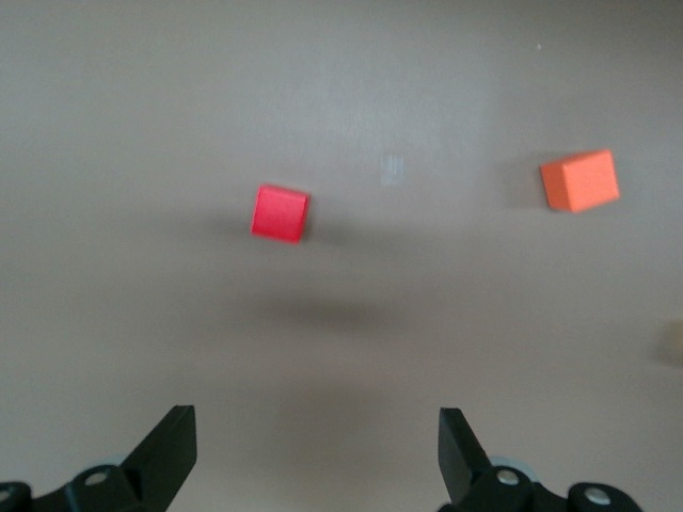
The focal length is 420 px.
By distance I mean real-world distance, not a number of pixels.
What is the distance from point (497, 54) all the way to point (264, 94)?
0.243 meters

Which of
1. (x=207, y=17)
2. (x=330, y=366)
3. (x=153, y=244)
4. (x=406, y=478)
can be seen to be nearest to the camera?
(x=207, y=17)

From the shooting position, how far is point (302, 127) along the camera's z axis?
0.434 m

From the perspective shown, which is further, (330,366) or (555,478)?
(555,478)

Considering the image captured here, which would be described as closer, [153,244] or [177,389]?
[153,244]

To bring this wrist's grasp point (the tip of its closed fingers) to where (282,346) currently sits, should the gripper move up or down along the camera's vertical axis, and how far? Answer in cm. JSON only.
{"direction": "down", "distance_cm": 3.8}

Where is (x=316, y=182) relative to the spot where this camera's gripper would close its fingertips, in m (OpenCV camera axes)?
(-0.020, -0.146, 0.283)

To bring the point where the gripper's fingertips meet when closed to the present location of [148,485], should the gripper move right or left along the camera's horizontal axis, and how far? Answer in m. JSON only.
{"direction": "left", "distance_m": 0.044}

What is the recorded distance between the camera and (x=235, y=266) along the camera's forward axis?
1.524 feet

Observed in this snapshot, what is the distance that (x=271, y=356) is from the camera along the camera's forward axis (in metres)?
0.488

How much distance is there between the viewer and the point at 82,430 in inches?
19.85

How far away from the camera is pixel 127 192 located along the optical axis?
0.444 m

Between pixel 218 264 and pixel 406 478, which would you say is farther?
pixel 406 478

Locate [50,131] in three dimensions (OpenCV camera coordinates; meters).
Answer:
(-0.308, -0.135, 0.428)

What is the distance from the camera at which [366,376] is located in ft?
1.624

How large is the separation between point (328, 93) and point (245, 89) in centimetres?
8.4

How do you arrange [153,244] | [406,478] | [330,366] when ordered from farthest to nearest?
[406,478] > [330,366] > [153,244]

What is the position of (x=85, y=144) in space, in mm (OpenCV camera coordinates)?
(-273, -122, 432)

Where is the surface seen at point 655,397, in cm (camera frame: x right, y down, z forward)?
(38.8, 17.1, 51.1)

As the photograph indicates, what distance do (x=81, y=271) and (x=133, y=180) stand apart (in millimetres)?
122

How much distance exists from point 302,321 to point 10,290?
0.333 metres

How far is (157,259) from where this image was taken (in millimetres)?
461

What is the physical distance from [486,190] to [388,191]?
0.349 feet

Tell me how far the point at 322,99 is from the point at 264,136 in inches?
2.83

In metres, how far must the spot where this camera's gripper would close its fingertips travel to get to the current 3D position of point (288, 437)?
0.385

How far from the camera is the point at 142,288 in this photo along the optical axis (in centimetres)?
46.8

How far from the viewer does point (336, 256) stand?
1.524 feet
